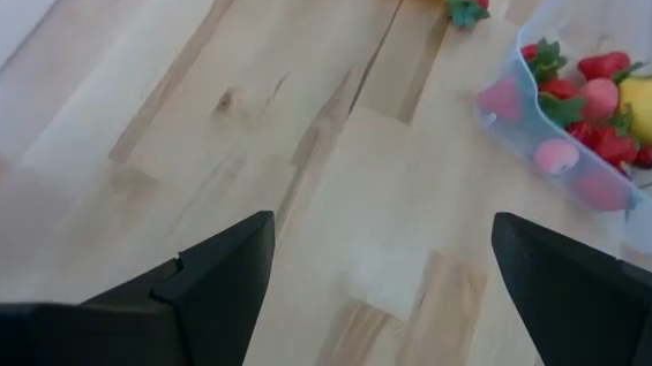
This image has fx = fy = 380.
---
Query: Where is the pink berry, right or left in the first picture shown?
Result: Right.
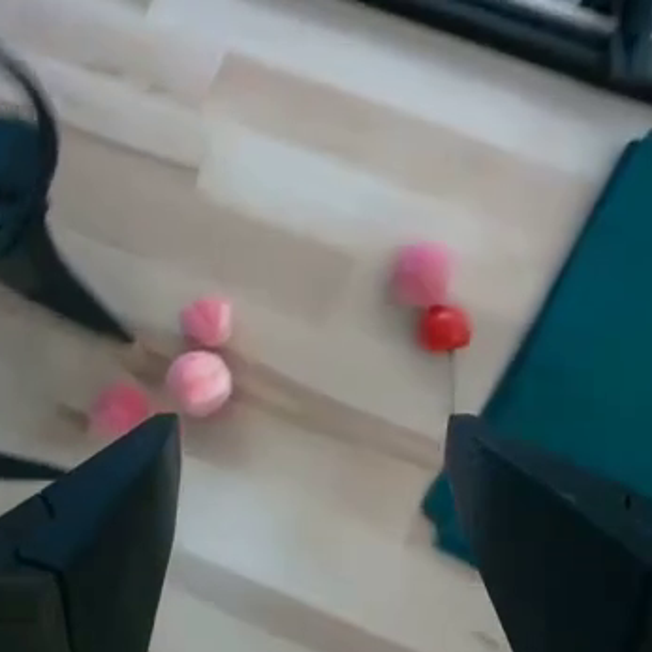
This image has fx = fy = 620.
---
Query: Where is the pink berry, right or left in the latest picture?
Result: Left.
